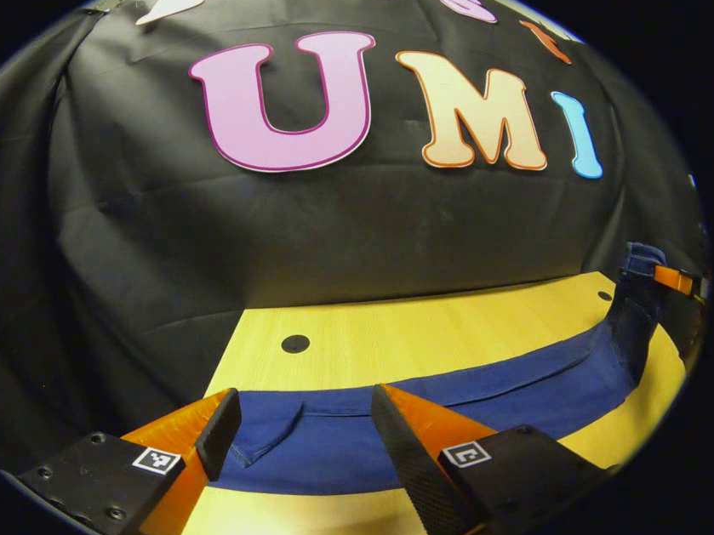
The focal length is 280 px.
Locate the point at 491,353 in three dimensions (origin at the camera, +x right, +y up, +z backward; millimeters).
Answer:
(252, -169, -431)

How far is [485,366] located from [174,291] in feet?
2.119

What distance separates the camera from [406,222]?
50.2 centimetres

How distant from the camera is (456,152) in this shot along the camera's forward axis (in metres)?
0.441

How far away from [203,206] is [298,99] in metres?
0.280

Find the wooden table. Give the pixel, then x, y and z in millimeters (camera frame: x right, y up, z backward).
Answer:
(406, 336), at (96, -144, -492)

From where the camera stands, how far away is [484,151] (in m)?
0.447

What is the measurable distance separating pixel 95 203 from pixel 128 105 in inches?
10.16

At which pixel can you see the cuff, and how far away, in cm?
[270, 430], 28.1 cm

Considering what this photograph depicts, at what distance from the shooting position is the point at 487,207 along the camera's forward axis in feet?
1.661

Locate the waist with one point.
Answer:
(636, 307)

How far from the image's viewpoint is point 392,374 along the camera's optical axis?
40.2 centimetres

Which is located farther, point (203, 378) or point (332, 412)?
point (203, 378)

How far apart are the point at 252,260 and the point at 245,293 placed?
0.094m

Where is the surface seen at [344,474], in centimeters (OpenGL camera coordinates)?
(0.2, -26.7, -22.7)

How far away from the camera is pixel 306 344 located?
1.554ft

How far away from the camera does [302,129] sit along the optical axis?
389mm

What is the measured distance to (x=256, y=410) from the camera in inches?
12.41

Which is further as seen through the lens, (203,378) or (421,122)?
(203,378)
